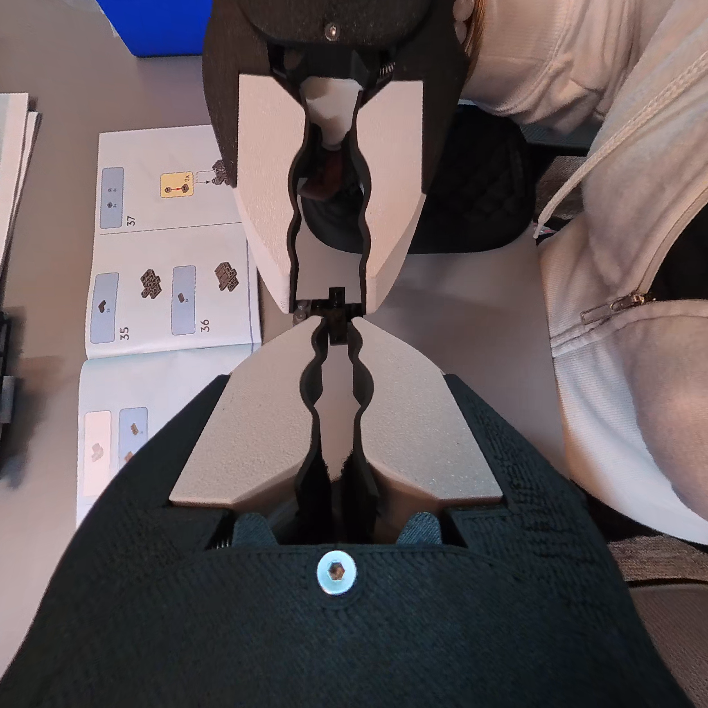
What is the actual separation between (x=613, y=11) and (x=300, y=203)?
0.239 meters

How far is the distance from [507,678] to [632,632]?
2.2cm

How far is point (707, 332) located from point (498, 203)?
0.152 metres

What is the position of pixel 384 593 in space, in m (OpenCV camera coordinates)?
(0.004, 0.034, 0.048)

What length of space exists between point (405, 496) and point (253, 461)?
0.032 metres

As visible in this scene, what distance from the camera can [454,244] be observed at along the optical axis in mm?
254

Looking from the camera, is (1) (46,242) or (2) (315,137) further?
(1) (46,242)

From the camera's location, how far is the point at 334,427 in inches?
9.21

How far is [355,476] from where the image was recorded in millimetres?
221

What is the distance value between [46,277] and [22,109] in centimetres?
15.7

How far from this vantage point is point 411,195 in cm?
13.4

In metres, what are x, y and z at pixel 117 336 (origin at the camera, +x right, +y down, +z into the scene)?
(-0.174, -0.013, 0.233)

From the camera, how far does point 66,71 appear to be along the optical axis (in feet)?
0.902

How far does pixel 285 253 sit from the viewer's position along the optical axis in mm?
135

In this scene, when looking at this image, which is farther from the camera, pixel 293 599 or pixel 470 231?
pixel 470 231

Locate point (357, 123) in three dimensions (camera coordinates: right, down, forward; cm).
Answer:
(0.1, -9.0, 12.7)

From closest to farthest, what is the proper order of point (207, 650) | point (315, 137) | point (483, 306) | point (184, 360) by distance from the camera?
point (207, 650), point (315, 137), point (184, 360), point (483, 306)

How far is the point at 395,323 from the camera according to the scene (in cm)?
25.1

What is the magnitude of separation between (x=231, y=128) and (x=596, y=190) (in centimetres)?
20.9

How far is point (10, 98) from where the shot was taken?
0.262 metres

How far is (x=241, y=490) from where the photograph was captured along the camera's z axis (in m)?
0.064

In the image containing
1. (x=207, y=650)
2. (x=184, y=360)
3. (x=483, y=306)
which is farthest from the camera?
(x=483, y=306)
